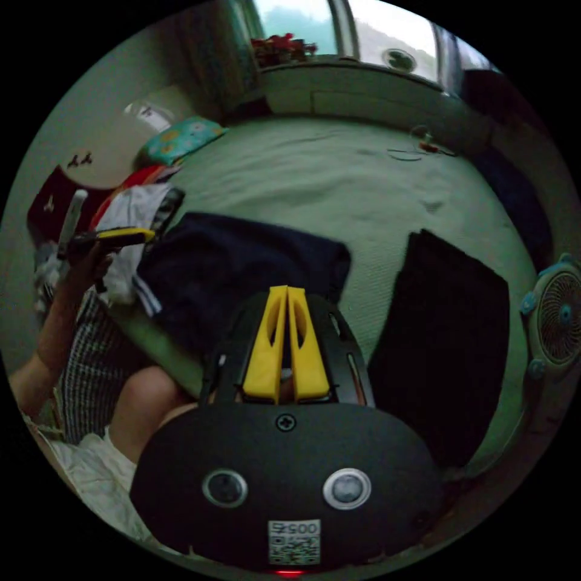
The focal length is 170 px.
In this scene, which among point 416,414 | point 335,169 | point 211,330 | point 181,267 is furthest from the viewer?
point 335,169

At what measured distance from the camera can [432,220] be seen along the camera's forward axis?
32.8cm

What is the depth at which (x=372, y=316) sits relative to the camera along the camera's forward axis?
10.38 inches

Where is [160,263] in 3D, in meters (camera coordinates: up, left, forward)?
(0.084, 0.358, 0.371)

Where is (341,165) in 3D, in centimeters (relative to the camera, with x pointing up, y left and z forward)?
(43.6, -16.5, 46.3)

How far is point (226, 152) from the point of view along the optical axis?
2.098 feet

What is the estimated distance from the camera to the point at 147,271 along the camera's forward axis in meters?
0.367

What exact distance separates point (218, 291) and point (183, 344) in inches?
5.19

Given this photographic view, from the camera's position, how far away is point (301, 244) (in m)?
0.322

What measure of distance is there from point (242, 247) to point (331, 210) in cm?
22.9

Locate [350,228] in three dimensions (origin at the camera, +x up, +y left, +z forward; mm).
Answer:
(145, -126, 341)

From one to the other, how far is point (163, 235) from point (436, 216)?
0.807m

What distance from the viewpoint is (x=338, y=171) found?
1.451 ft

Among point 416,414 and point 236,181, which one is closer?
point 416,414

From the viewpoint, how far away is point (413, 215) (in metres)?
0.337

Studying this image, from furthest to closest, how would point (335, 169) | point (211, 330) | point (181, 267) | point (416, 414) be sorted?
1. point (335, 169)
2. point (181, 267)
3. point (211, 330)
4. point (416, 414)

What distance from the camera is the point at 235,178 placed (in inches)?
19.32

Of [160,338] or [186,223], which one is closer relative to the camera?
[160,338]

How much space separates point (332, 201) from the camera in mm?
385

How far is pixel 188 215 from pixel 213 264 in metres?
0.235

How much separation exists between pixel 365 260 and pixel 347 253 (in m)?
0.038

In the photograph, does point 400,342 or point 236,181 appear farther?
point 236,181

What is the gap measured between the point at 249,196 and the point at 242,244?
0.189m
